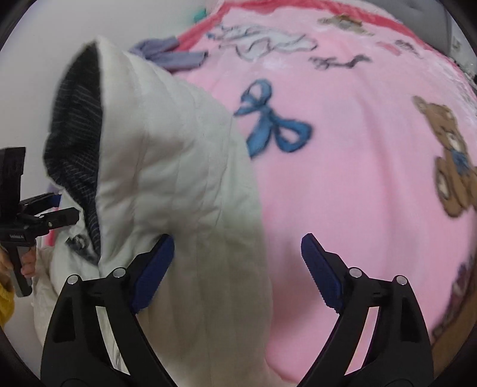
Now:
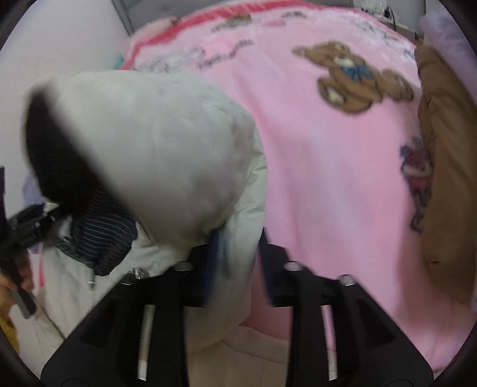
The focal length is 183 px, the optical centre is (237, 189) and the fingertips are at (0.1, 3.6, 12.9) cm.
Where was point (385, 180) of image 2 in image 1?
[440, 290]
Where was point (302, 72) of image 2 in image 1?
[423, 138]
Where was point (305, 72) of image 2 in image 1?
[426, 140]
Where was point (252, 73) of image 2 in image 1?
[380, 110]
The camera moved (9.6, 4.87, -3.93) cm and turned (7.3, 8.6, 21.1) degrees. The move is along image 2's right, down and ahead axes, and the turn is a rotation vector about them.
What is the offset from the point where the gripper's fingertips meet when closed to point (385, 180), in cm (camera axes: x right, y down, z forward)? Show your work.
In image 1: (440, 290)
Lens distortion: too large to triangulate
Depth by eye ≈ 13.6 cm
Right of the camera ≈ 14.6 cm
Down from the camera ≈ -0.8 cm
From the fingertips = (right, down, depth) - fingertips = (14.6, -0.8, 13.6) - (0.1, 3.6, 12.9) = (14.5, -4.4, 0.7) cm
Between the fingers? no
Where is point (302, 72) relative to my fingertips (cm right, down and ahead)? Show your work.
In image 1: (423, 138)
Lens distortion: too large to triangulate
Depth by eye ≈ 23.2 cm
Right of the camera ≈ 10.2 cm
Down from the camera ≈ -18.3 cm
From the fingertips = (right, down, depth) - fingertips = (10.2, -18.3, 23.2) - (0.1, 3.6, 12.9) = (10.1, -21.9, 10.3) cm
Between the fingers? no
